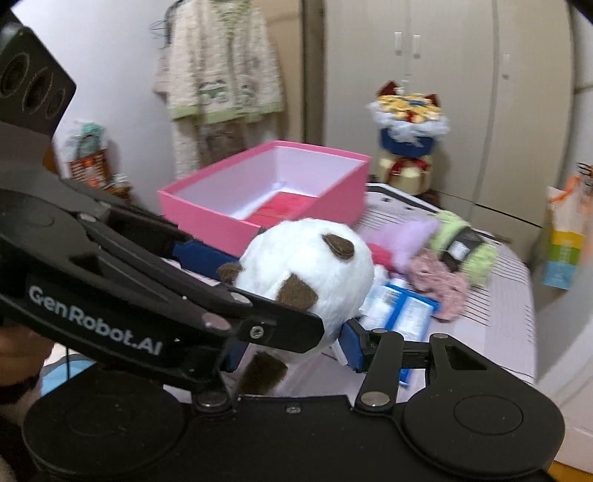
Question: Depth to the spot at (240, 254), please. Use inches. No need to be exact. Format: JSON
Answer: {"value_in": 12}

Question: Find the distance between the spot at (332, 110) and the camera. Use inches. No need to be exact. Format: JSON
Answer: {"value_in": 42}

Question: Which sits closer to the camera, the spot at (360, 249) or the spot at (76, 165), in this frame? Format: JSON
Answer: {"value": "spot at (360, 249)"}

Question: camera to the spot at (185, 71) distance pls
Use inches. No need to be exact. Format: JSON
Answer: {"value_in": 33}

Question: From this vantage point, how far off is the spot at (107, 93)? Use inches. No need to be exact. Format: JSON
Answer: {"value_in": 42}

